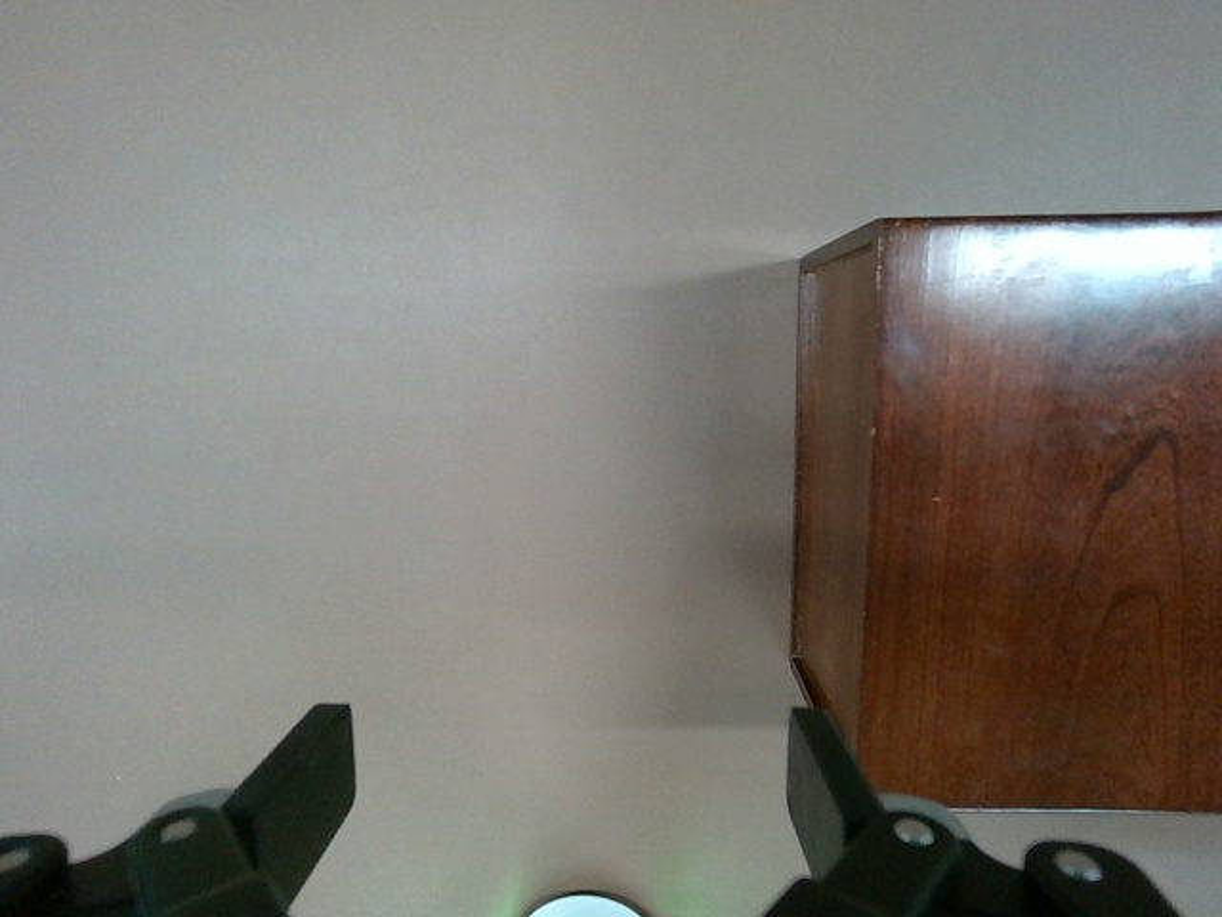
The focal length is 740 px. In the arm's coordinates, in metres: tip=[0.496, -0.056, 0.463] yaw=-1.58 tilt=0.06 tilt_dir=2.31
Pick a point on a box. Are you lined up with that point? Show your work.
Box: at (1032, 518)
Going straight down, the gripper lands at: (631, 467)
Offset right in the image ~ 0.228 m
Offset up in the image ~ -0.004 m
Image right, in the arm's axes = (cos(yaw), sin(yaw)) = (cos(-1.58), sin(-1.58)) = (-0.009, -1.000)
Image up, in the arm's axes = (-sin(yaw), cos(yaw)) = (1.000, -0.009)
Move = offset right * image right + offset up * image up = 0.228 * (-0.009, -1.000) + (-0.004) * (1.000, -0.009) = (-0.006, -0.228) m
New position = tip + move = (0.496, -0.056) + (-0.006, -0.228) = (0.490, -0.284) m
Distance to move = sqrt((-0.006)**2 + (-0.228)**2) = 0.228 m
Lined up (within 0.02 m)? 0.228 >= 0.02, so no
